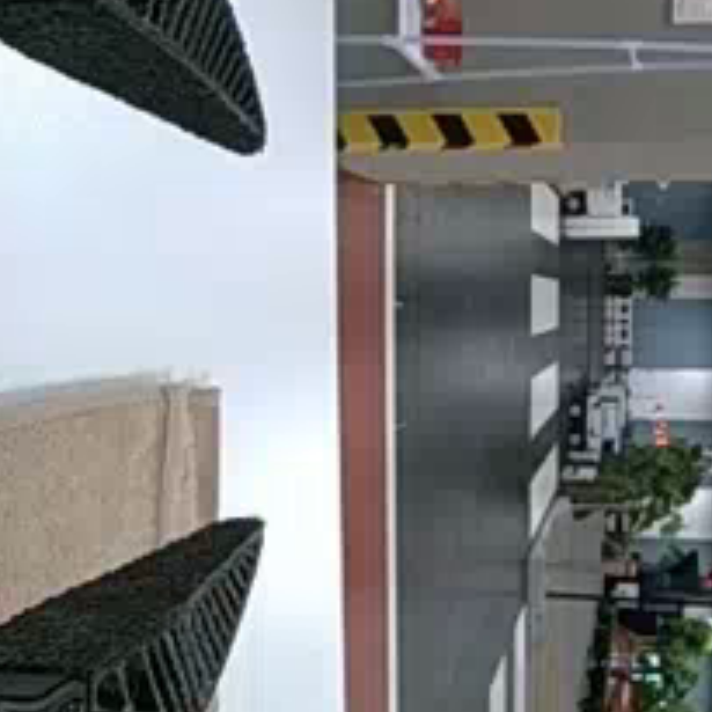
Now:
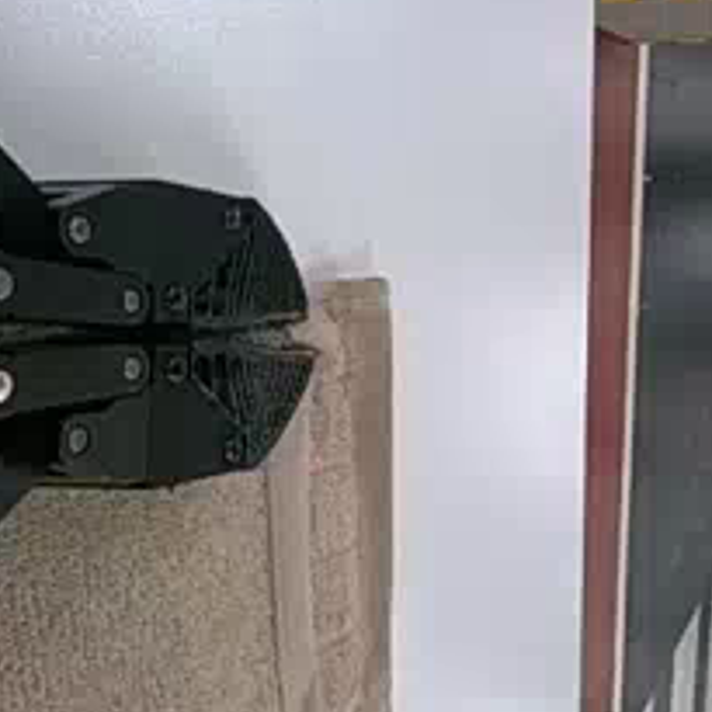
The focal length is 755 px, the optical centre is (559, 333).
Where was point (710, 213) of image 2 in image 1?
[460, 334]
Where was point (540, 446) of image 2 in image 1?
[306, 496]
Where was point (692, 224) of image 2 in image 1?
[443, 346]
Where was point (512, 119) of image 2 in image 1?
[282, 280]
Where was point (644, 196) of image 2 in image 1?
[395, 320]
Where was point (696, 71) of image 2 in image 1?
[440, 206]
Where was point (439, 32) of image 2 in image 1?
[238, 234]
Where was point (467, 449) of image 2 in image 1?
[256, 492]
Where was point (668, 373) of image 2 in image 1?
[429, 488]
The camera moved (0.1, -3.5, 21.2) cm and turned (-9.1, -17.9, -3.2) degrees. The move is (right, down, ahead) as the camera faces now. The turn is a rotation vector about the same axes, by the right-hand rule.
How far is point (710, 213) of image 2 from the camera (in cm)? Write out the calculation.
In image 1: (460, 334)
Lens distortion: small
Without the rotation = (460, 334) rotated by (9.1, 17.9, 3.2) degrees = (702, 213)
Disparity in x = 702 − 710 = -8 px, too small to triangulate
Depth by eye ≈ 404.6 cm
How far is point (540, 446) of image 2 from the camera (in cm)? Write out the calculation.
In image 1: (306, 496)
Lens distortion: small
Without the rotation = (306, 496) rotated by (9.1, 17.9, 3.2) degrees = (549, 361)
Disparity in y = 361 − 446 = -85 px
Pixels from centre = 361 − 333 = 28 px
Depth = (focal length × move down − pixels from centre × move ahead) / disparity = (755 × (-3.5) − 28 × 21.2) / (-85) = (-2642.5 − 593.6) / (-85) = -3236.1 / (-85) = 38.1 cm
